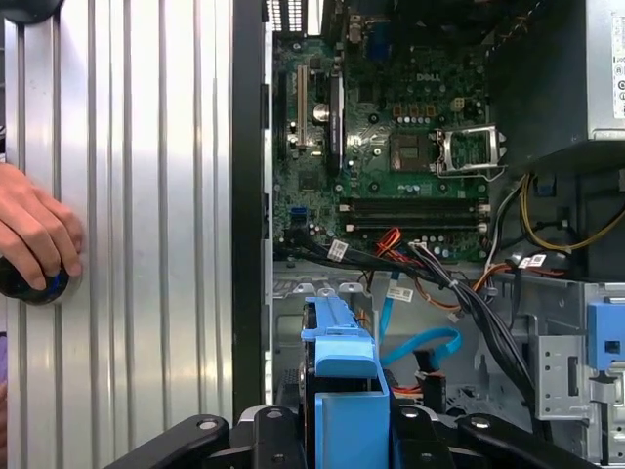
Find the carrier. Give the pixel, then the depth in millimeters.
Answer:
(343, 391), 114 millimeters

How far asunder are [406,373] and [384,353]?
0.034m

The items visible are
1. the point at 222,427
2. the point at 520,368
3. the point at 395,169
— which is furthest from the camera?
the point at 395,169

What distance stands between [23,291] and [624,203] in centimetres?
59.9

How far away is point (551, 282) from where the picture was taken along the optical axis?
1.005 feet

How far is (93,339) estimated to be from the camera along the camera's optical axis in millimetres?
435

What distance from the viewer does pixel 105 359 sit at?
43.1 centimetres

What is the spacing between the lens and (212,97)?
0.440 metres

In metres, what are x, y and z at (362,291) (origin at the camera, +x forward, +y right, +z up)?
(0.280, 0.038, -0.038)

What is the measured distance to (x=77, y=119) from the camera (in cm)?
43.4

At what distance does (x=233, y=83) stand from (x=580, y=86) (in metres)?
0.261

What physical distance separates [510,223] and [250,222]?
1.032 feet

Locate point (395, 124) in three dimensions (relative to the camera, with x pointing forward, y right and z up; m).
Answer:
(0.424, 0.093, 0.125)

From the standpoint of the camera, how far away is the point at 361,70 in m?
0.426

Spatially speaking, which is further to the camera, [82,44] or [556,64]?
[82,44]

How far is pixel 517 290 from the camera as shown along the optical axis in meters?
0.349

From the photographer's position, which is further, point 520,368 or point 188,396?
point 188,396

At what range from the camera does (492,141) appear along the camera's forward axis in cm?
40.0
